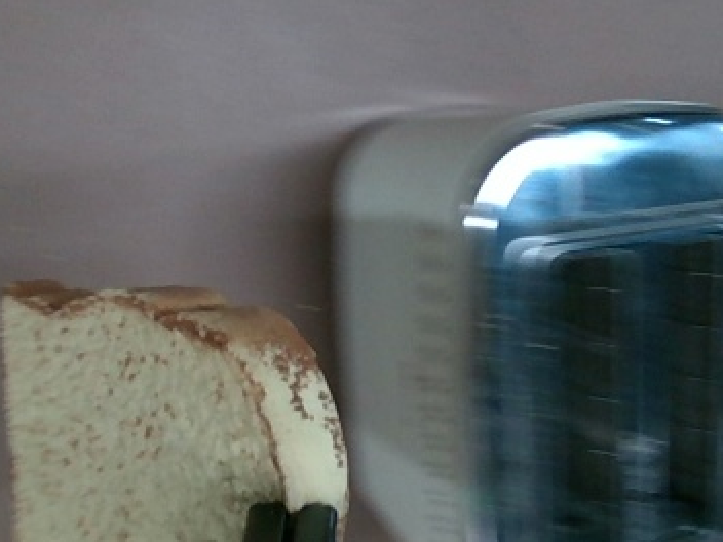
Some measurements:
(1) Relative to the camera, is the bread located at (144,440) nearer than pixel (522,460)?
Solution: yes
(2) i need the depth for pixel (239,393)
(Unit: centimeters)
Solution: It's about 15.9 cm away.
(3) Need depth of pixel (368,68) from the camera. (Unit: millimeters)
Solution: Roughly 458 mm.
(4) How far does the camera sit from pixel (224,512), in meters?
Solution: Depth: 0.165 m.
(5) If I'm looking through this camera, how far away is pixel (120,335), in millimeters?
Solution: Estimated at 189 mm.
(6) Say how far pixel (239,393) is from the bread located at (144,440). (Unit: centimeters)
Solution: roughly 3.7 cm
